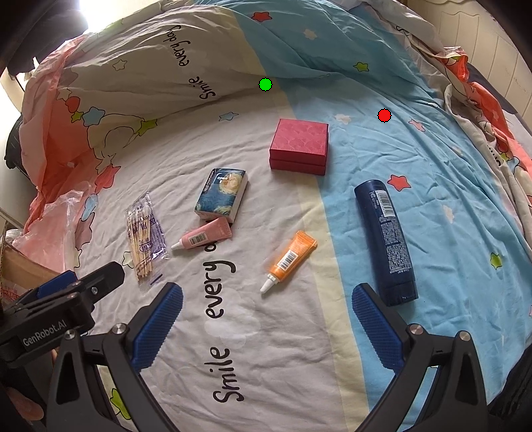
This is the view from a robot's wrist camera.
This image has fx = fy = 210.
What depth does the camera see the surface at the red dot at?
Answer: 279 mm
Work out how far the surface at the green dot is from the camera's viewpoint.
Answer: 336 mm
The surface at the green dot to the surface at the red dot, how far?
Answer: 236 mm
